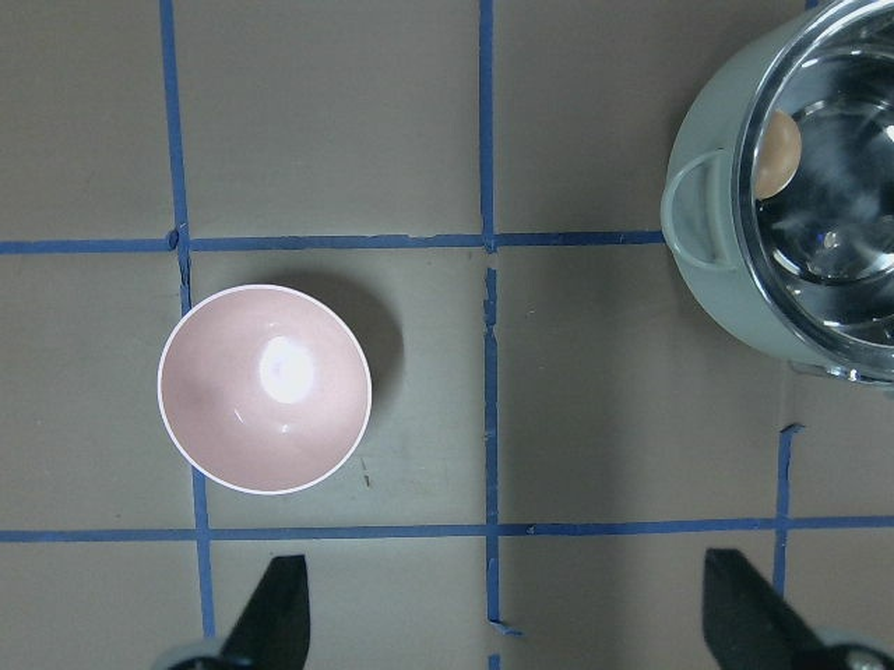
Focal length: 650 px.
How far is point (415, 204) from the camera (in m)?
0.496
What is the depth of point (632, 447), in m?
0.523
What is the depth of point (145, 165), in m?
0.491
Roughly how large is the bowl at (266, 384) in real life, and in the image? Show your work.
Actual size ≈ 14.8 cm
Edge pixels: (158, 389), (370, 389)
Size in pixels = 370 − 158 = 212 px
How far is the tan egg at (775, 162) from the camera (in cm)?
41.3
